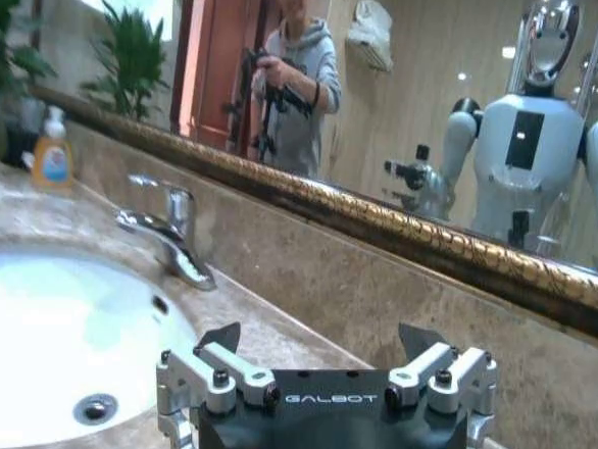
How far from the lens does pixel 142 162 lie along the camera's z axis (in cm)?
80.6

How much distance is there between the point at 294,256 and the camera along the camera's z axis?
0.556 metres

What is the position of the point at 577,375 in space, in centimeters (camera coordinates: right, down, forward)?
(30.0, 12.2, 35.3)

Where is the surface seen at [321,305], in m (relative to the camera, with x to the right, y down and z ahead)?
(0.036, 0.096, 0.525)

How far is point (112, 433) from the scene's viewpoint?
29.3cm

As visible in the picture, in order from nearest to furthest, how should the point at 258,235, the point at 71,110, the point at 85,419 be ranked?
the point at 85,419 → the point at 258,235 → the point at 71,110

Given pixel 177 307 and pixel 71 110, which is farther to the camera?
pixel 71 110

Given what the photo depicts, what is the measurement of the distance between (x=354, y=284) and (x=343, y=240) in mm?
52

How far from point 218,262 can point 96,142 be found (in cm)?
55.4

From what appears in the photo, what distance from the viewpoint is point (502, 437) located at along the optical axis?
39.0cm

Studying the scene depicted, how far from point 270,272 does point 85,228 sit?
42.1 centimetres

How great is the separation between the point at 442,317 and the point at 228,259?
0.390 m

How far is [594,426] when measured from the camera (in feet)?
1.135

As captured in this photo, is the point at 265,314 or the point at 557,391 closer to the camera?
the point at 557,391

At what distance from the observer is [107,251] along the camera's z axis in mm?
627

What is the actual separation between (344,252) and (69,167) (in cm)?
85.6

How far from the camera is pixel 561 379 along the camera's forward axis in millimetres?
360

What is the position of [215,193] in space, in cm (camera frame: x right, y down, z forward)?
(-16.5, -4.6, 66.1)

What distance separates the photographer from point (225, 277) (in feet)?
2.105

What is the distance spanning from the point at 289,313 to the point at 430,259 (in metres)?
0.239

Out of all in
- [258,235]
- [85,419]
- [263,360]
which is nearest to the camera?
[85,419]

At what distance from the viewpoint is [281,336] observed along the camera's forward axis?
497 millimetres
